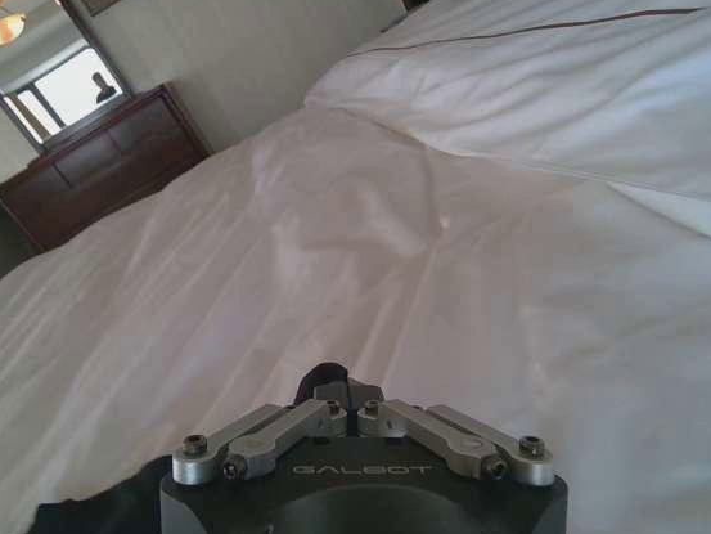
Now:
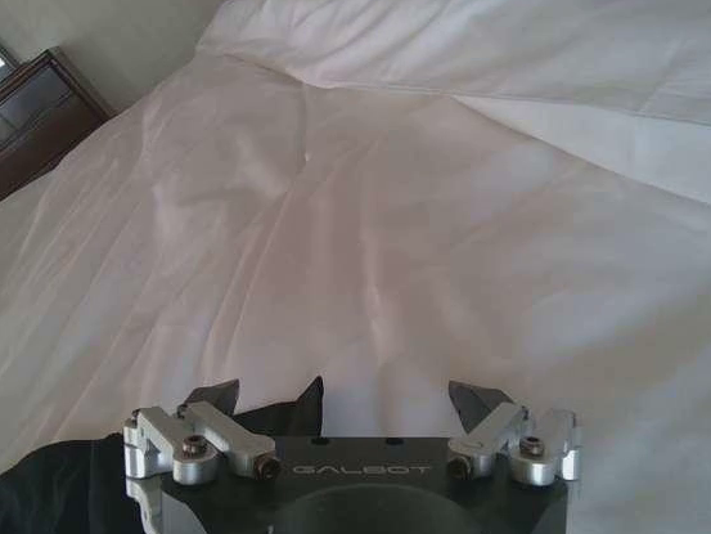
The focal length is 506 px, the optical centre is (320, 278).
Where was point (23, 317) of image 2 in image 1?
[138, 331]
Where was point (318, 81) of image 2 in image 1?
[447, 147]
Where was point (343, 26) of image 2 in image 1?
[485, 100]
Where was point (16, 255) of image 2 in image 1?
[126, 270]
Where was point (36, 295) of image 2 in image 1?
[151, 312]
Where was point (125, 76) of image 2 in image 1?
[224, 114]
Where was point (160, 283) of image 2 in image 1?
[283, 321]
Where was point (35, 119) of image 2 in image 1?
[139, 144]
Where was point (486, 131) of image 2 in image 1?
[651, 223]
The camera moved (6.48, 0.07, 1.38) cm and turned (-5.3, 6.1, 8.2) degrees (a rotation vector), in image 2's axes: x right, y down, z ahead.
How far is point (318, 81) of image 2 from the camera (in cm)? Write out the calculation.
In image 1: (447, 147)
Lens distortion: small
Without the rotation = (447, 147) rotated by (5.3, -6.1, -8.2) degrees = (371, 85)
Disparity in x = 371 - 318 = 53 px
Pixels from centre = 371 - 320 = 51 px
Depth = (focal length · move right - pixels from centre · move ahead) / disparity = (506 · 6.48 - 51 · 1.38) / 53 = (3278.88 - 70.38) / 53 = 3208.5 / 53 = 60.5 cm
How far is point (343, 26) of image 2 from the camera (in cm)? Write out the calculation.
In image 1: (485, 100)
Lens distortion: small
Without the rotation = (485, 100) rotated by (5.3, -6.1, -8.2) degrees = (402, 33)
Disparity in x = 402 - 343 = 59 px
Pixels from centre = 402 - 320 = 82 px
Depth = (focal length · move right - pixels from centre · move ahead) / disparity = (506 · 6.48 - 82 · 1.38) / 59 = (3278.88 - 113.16) / 59 = 3165.72 / 59 = 53.7 cm
